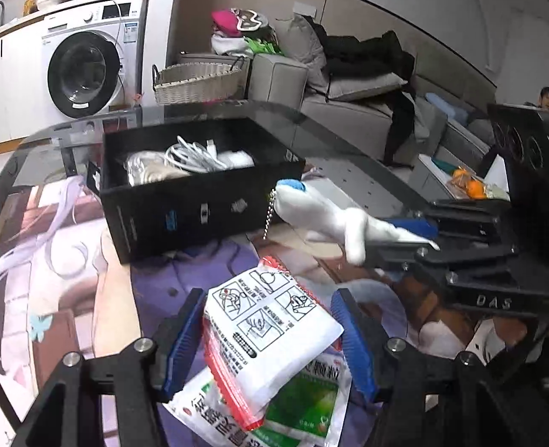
Give the pixel coordinates of the sofa. (Use not visible if it's out of view.) (346,124)
